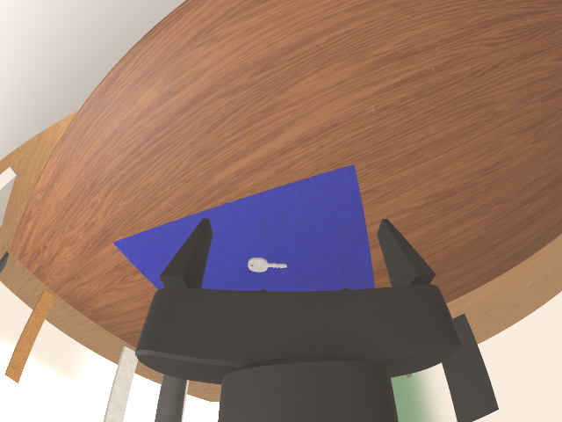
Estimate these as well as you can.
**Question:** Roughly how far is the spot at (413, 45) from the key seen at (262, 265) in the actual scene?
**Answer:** 30.8 centimeters.

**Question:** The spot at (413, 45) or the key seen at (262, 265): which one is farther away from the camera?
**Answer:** The key seen at (262, 265).

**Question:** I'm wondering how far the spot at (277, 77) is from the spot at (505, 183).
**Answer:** 33.0 centimeters.

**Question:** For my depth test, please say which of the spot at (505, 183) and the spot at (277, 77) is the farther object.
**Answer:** The spot at (505, 183).

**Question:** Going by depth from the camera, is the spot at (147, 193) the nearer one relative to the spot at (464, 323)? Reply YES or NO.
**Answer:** YES.

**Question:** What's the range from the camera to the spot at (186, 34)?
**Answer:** 16.7 centimeters.

